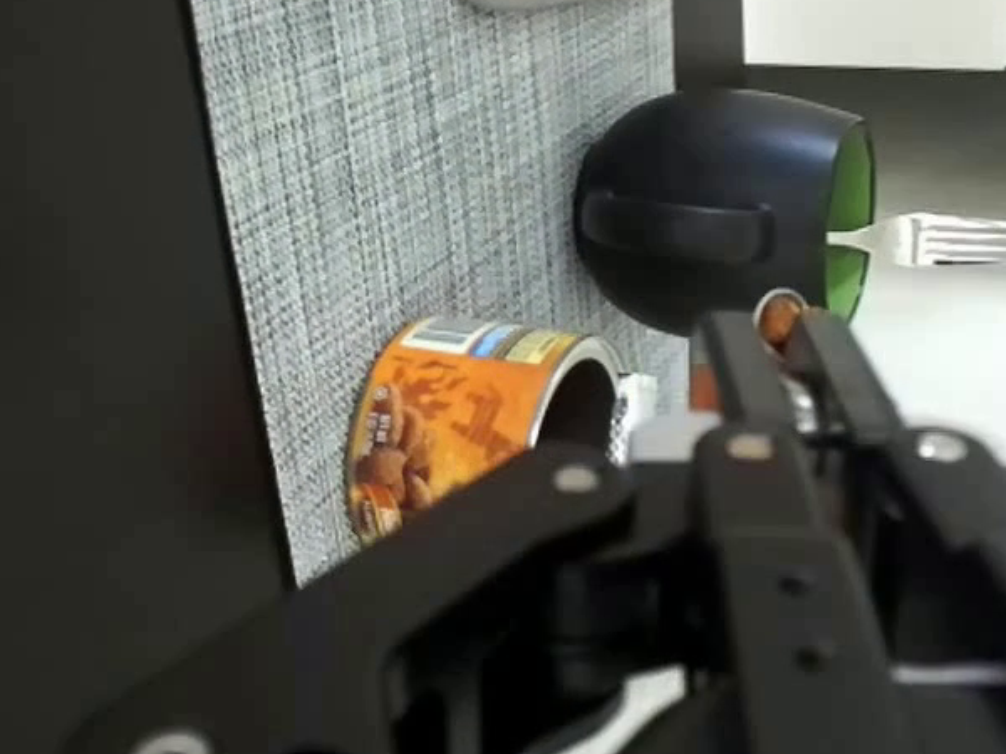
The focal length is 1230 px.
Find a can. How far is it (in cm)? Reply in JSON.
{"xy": [488, 387], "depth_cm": 36.2}
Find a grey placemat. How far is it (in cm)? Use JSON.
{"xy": [406, 108], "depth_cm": 38.6}
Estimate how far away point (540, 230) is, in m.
0.482
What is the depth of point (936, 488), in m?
0.120
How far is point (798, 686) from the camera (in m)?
0.085
